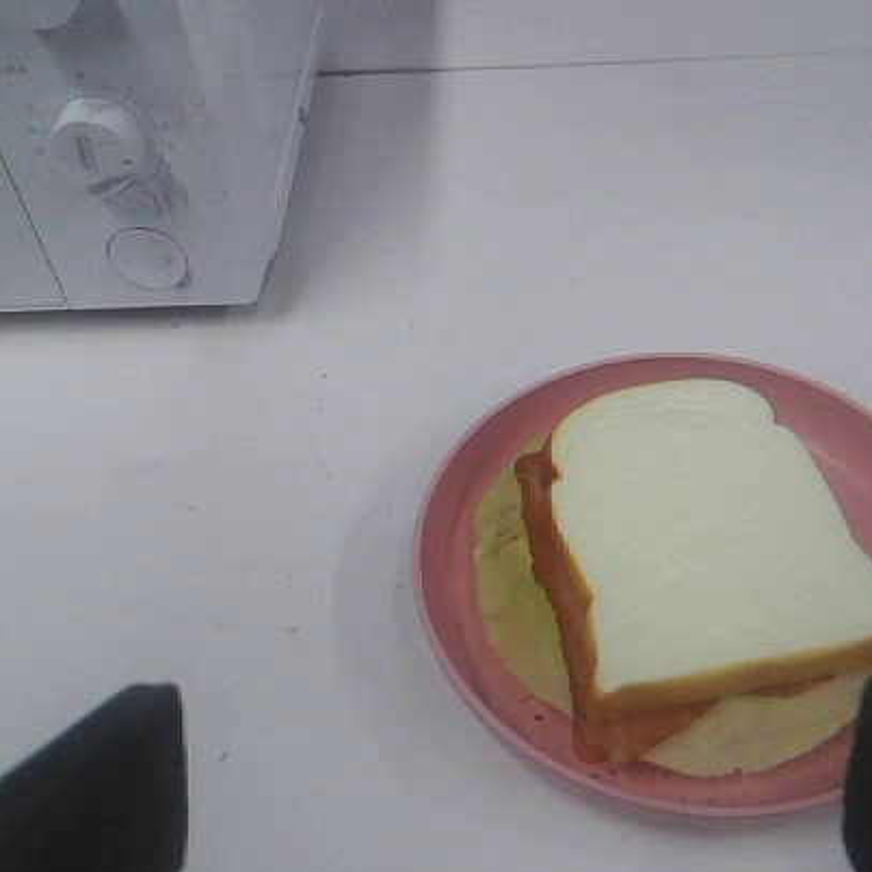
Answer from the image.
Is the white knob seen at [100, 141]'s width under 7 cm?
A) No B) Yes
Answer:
B) Yes
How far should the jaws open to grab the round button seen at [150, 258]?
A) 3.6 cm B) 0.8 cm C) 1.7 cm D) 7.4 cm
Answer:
A) 3.6 cm
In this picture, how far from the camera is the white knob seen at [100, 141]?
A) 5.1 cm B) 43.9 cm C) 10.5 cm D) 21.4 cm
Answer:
B) 43.9 cm
